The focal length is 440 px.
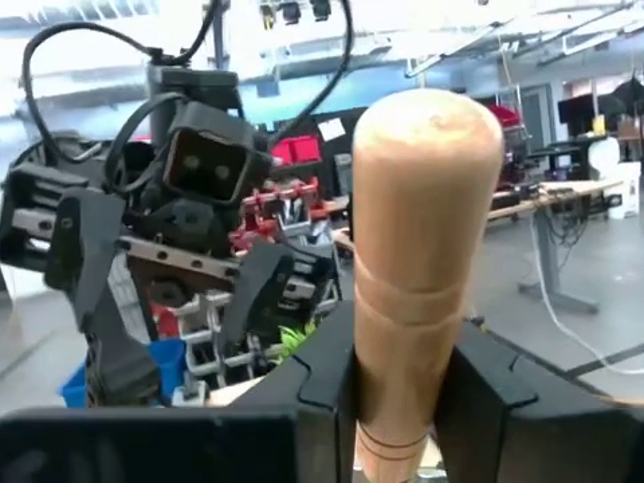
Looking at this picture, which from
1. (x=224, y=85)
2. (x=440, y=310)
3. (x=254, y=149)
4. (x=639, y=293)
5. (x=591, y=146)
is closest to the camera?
(x=440, y=310)

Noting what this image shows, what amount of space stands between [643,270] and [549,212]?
1.068m

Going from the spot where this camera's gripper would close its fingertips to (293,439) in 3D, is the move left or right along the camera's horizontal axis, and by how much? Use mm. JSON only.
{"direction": "left", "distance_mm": 18}

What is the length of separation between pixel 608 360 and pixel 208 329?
202.5 cm

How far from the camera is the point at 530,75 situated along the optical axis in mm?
4858

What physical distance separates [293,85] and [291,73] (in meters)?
0.128

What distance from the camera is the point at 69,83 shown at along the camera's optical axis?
4.271 metres

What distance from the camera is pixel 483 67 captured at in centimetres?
488.0

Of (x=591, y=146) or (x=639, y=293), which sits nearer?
(x=639, y=293)

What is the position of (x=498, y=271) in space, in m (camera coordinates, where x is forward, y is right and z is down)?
(3.755, 1.567, 0.267)

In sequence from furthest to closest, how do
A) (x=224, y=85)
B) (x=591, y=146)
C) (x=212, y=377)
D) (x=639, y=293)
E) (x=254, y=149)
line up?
(x=591, y=146) → (x=639, y=293) → (x=212, y=377) → (x=224, y=85) → (x=254, y=149)

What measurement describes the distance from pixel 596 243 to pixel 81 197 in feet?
15.012

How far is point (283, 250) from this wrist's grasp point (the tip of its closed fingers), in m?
0.165

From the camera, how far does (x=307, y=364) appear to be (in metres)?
0.071

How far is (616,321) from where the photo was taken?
2.457 m

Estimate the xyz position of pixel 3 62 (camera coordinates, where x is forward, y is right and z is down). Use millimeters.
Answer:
(3909, -2785, -1569)

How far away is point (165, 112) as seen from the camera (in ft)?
0.975

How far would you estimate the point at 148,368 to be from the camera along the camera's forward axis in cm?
58.9

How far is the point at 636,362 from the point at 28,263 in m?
2.527

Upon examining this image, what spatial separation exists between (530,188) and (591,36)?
10.975 ft

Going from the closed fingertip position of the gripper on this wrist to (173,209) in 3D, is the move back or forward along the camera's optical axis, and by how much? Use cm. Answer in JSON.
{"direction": "forward", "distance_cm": 16.0}

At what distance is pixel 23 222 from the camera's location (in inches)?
9.46

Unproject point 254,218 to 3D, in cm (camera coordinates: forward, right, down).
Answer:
(226.1, -34.6, -12.1)

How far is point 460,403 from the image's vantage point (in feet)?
0.238

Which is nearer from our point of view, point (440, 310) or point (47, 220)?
point (440, 310)

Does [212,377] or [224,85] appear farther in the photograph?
[212,377]

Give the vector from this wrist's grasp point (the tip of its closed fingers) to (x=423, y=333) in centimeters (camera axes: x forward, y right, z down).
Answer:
(-4.1, 0.0, -0.5)
